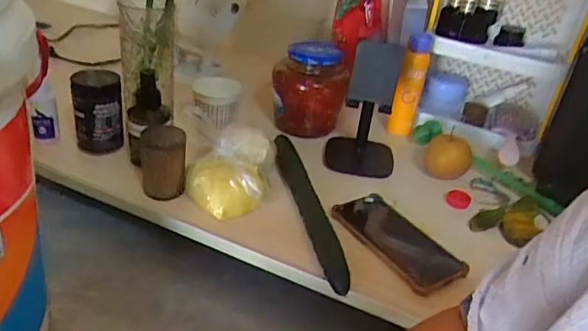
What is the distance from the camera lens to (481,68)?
98.0 centimetres

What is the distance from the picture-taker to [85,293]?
1.921ft

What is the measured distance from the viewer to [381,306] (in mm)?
545

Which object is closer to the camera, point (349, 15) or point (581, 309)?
point (581, 309)

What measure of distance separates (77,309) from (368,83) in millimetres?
476

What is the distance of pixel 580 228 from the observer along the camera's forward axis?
25.7 centimetres

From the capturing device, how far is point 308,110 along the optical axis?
824mm

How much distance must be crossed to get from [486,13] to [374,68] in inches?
12.71

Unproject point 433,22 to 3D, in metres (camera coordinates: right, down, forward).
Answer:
(0.245, -0.251, 0.894)

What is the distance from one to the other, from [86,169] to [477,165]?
0.578m

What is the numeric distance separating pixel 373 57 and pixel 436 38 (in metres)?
0.208

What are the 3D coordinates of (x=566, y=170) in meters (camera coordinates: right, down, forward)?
(0.403, 0.007, 0.754)

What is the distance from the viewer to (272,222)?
67.0cm

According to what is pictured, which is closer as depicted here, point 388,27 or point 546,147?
point 546,147

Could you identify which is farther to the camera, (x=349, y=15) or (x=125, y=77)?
(x=349, y=15)

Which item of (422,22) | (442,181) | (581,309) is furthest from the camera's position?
(422,22)

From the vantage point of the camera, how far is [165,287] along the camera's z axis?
0.604 metres

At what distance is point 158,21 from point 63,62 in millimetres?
445

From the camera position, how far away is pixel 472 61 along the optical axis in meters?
0.976

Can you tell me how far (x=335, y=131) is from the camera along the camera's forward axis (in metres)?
0.879

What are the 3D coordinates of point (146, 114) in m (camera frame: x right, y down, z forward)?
(-0.199, -0.069, 0.689)

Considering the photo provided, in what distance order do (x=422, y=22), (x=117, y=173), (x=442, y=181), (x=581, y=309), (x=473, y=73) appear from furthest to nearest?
(x=473, y=73) → (x=422, y=22) → (x=442, y=181) → (x=117, y=173) → (x=581, y=309)

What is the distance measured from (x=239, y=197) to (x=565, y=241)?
406 mm
